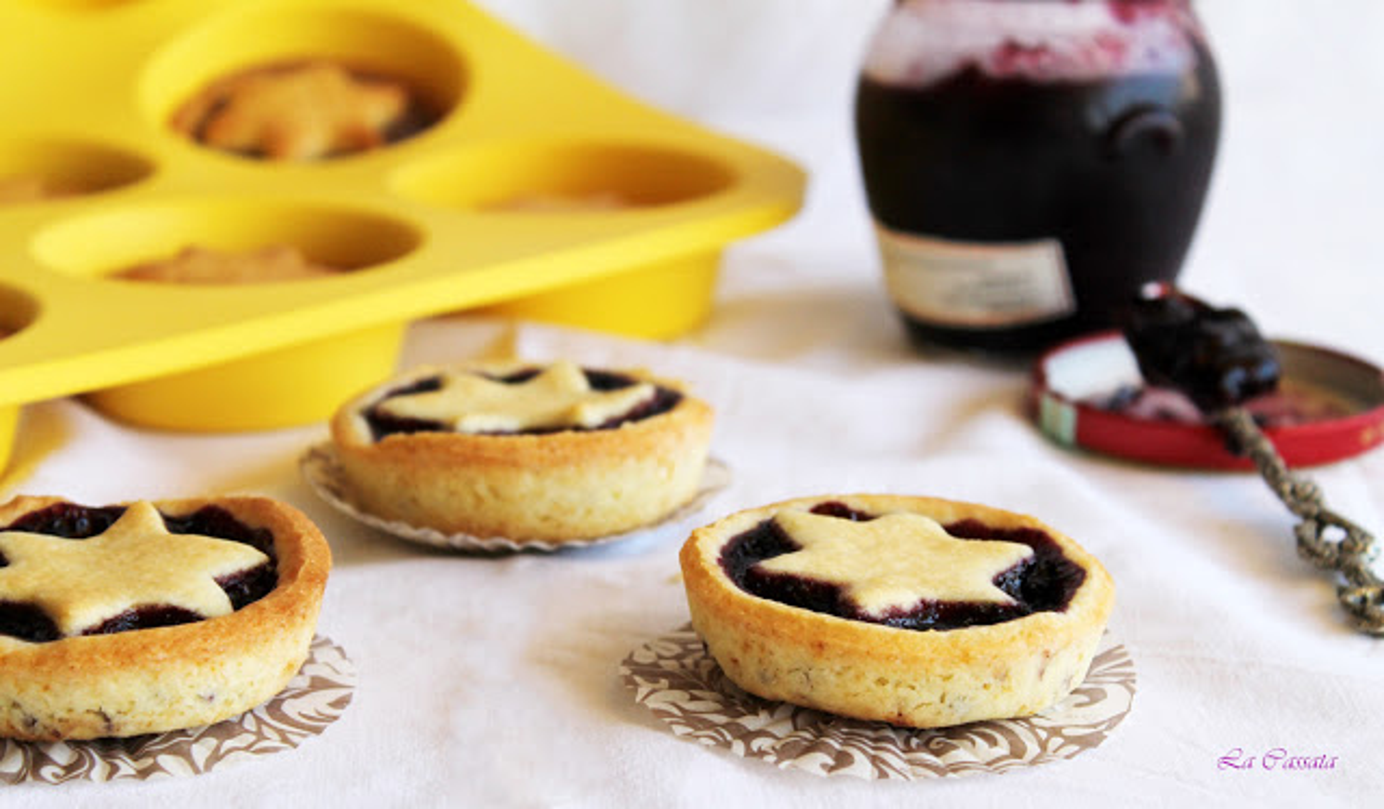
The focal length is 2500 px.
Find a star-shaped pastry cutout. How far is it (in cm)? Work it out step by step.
Location: (520, 401)
Endpoints: (379, 405), (654, 394)
Apparent size = sqrt((654 - 379)^2 + (405 - 394)^2) = 275 px
Physical size: about 5.2 cm
Distance = focal length * physical size / apparent size = 2500 * 5.2 / 275 = 47.3 cm
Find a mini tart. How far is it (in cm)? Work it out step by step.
Location: (883, 647)
Endpoints: (693, 613), (1095, 647)
Apparent size = sqrt((1095 - 693)^2 + (647 - 613)^2) = 403 px
Physical size: about 6.3 cm
Distance = focal length * physical size / apparent size = 2500 * 6.3 / 403 = 39.1 cm
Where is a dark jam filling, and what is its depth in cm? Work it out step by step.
Location: (928, 615)
Endpoints: (721, 563), (1080, 585)
Apparent size = sqrt((1080 - 721)^2 + (585 - 563)^2) = 360 px
Physical size: about 5.9 cm
Distance = focal length * physical size / apparent size = 2500 * 5.9 / 360 = 41.0 cm
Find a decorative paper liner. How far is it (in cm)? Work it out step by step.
Location: (868, 745)
Endpoints: (634, 697), (1110, 732)
Apparent size = sqrt((1110 - 634)^2 + (732 - 697)^2) = 477 px
Physical size: about 7.6 cm
Distance = focal length * physical size / apparent size = 2500 * 7.6 / 477 = 39.8 cm
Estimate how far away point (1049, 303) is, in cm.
55.6
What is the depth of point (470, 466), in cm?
45.1
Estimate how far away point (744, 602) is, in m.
0.40
